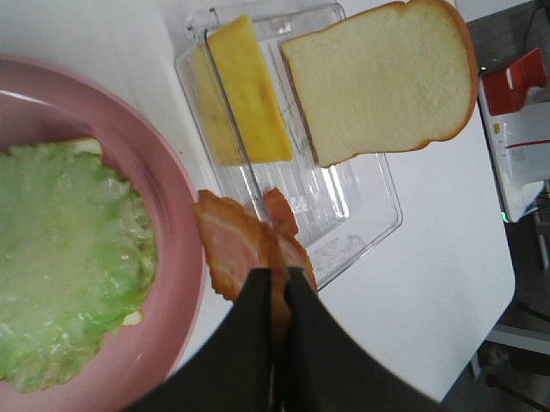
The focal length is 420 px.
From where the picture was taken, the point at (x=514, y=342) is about 113.2 cm away.
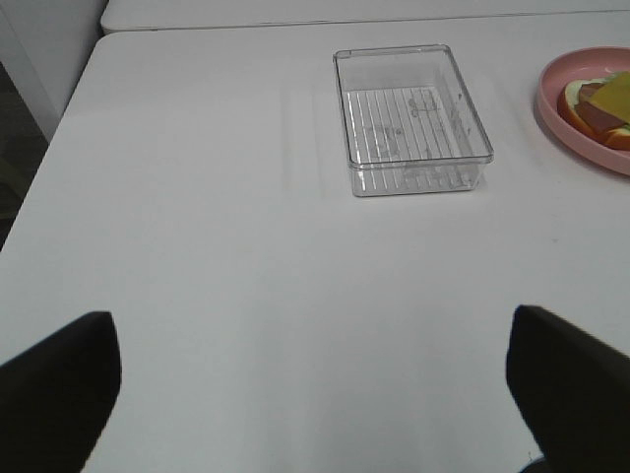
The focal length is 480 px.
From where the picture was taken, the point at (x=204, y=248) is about 43.8 cm away.
